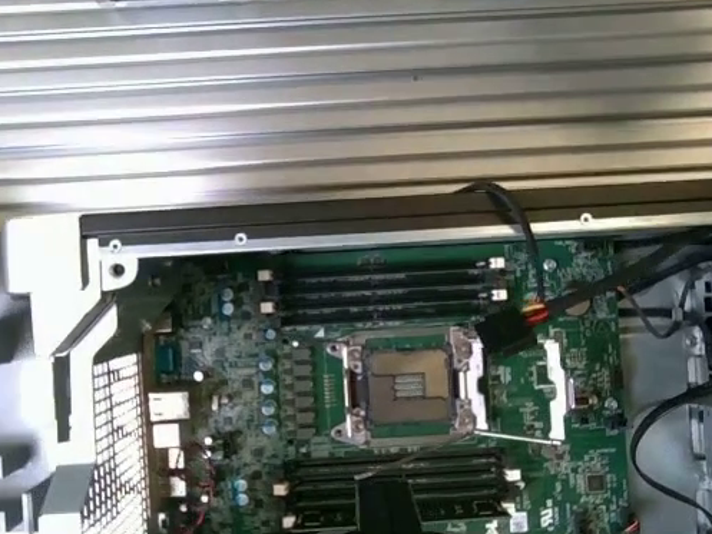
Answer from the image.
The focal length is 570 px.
Which is closer to the camera if you compare the spot at (343,202) and the spot at (705,521)?
The spot at (343,202).
Judging by depth only, is the spot at (148,530) nearer to the viewer than the spot at (93,457)? True or false?
False.
the camera and the spot at (599,473) more than 300 mm apart? True or false?
True.
What's the distance from my viewpoint to the spot at (430,298)?
375 mm.
Between the spot at (705,521) and the spot at (93,457), how far is it?
396 mm.
How far off is the spot at (225,497) from whoever took this picture?
365 mm.
Judging from the image, how far is the spot at (225,497) from the spot at (343,202)?
241 mm.
How far does the spot at (599,473) sit from the spot at (148,530)?
292 mm.
